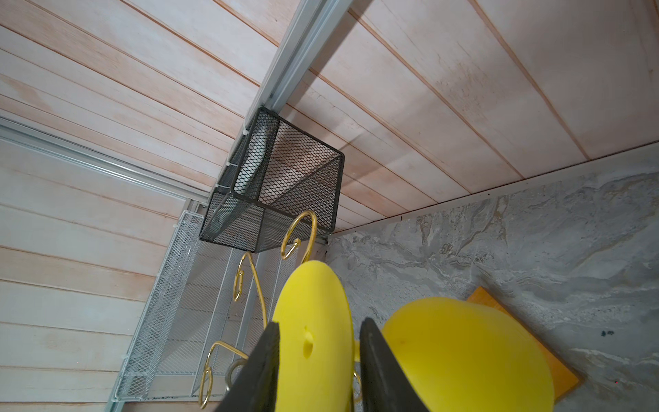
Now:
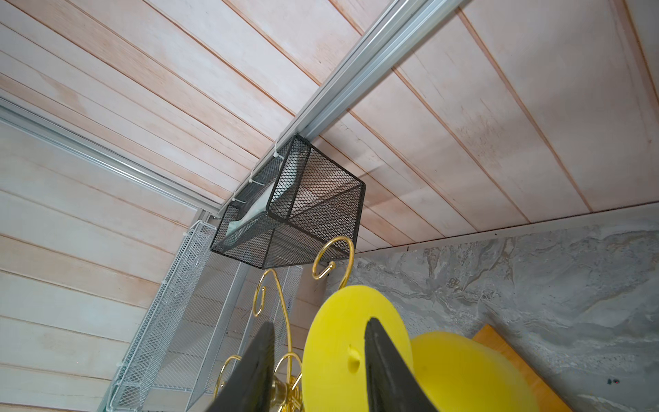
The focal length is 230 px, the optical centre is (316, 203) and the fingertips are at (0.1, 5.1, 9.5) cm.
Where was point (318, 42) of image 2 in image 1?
out of view
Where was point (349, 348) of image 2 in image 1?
[304, 331]
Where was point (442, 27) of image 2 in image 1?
out of view
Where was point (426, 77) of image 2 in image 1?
[395, 23]
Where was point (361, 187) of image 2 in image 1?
[340, 159]
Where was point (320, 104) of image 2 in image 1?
[279, 68]
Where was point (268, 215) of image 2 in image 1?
[234, 197]
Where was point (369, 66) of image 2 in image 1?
[322, 14]
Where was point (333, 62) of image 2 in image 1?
[289, 18]
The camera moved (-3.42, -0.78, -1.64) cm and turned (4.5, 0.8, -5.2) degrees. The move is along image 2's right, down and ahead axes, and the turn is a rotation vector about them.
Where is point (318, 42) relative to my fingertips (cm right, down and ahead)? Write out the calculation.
In image 1: out of view, so can't triangulate
Depth by eye: about 25.5 cm
Right of the camera: about 0.3 cm
Down from the camera: about -16.6 cm
Offset = (right, down, depth) - fingertips = (0.3, -16.6, 25.5) - (0.1, 5.1, 9.5) = (0.2, -21.7, 16.0) cm
Is that point where the fingertips would close? no
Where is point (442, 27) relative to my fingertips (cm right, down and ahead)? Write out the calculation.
In image 1: out of view, so can't triangulate
Depth by eye: about 21.9 cm
Right of the camera: about 12.1 cm
Down from the camera: about -15.6 cm
Offset = (right, down, depth) - fingertips = (12.1, -15.6, 21.9) - (0.1, 5.1, 9.5) = (12.0, -20.7, 12.4) cm
Is that point where the fingertips would close? no
